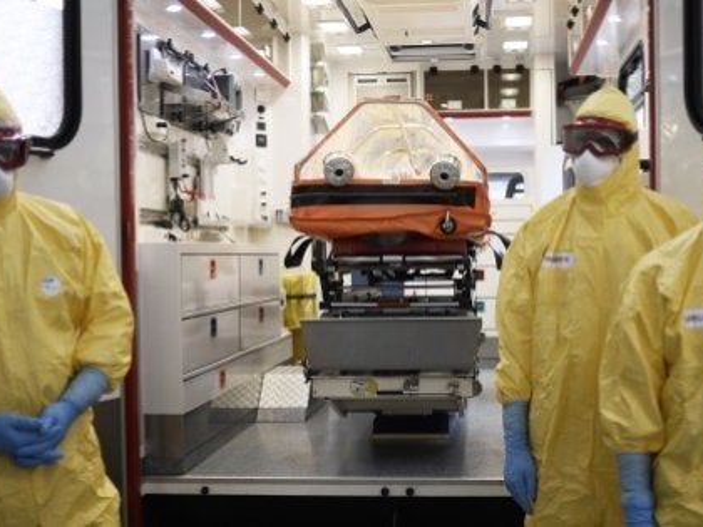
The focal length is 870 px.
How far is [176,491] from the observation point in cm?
365

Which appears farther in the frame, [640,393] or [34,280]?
[34,280]

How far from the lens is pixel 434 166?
155 inches

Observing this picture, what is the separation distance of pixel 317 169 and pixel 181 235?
233 centimetres

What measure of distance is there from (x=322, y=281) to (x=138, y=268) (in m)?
0.96

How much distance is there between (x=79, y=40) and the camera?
3.21 metres

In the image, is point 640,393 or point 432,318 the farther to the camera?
point 432,318

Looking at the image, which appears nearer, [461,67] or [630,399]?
[630,399]

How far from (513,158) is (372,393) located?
816cm

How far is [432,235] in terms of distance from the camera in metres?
3.91

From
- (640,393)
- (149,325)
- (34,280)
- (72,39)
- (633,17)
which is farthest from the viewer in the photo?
(633,17)

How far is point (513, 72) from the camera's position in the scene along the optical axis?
11.5 m

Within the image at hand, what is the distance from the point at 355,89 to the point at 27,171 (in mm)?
8616

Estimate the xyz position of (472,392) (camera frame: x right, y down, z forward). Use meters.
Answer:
(0.54, 0.57, 3.82)

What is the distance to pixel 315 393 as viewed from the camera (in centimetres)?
391

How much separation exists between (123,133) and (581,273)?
1783 mm

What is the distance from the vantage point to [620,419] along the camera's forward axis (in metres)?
1.96

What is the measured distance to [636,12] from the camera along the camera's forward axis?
15.3ft

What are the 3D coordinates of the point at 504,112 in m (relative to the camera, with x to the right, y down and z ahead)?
(1.99, -1.96, 11.18)

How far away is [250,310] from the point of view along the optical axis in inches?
197

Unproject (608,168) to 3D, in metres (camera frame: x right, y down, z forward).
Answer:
(0.75, -0.28, 2.50)

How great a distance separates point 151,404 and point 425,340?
48.3 inches

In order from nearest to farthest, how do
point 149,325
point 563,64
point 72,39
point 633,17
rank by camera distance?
1. point 72,39
2. point 149,325
3. point 633,17
4. point 563,64
